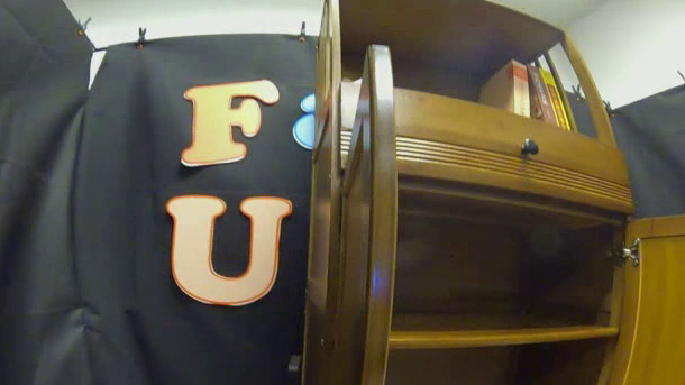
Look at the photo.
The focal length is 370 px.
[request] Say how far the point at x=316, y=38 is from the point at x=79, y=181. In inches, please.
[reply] 37 in.
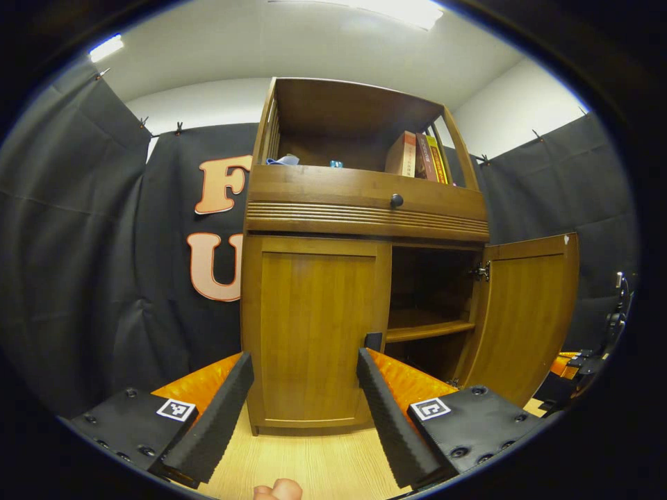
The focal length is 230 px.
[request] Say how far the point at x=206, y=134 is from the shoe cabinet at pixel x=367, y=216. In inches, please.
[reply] 43 in.
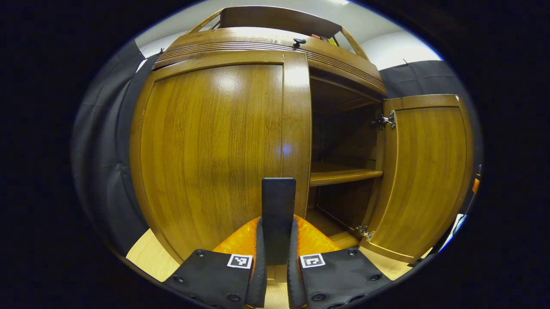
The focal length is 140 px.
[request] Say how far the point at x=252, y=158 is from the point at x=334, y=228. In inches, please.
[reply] 19 in.
